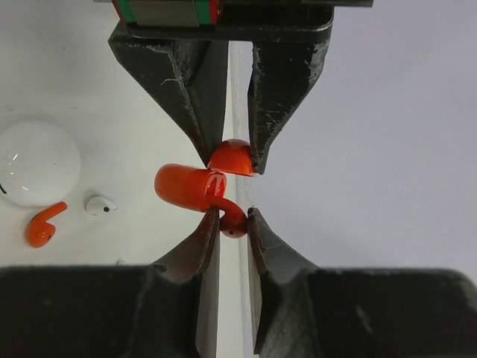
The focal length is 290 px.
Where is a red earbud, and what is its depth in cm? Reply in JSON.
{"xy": [40, 231], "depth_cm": 16.8}
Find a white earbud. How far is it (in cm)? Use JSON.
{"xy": [100, 205], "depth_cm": 21.2}
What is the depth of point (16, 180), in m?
0.148
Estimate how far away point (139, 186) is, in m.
0.277
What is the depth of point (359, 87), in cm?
48.0
